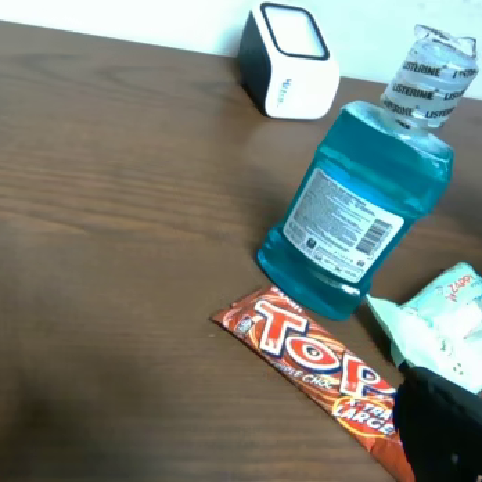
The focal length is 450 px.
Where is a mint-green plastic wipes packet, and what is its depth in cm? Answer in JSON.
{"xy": [457, 330], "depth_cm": 29.0}
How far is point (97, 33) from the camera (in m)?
0.561
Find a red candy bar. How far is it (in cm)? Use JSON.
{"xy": [263, 320], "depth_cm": 27.3}
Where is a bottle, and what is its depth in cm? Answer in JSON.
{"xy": [377, 176], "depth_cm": 24.1}
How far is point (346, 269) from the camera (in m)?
0.278
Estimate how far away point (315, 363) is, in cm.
25.6
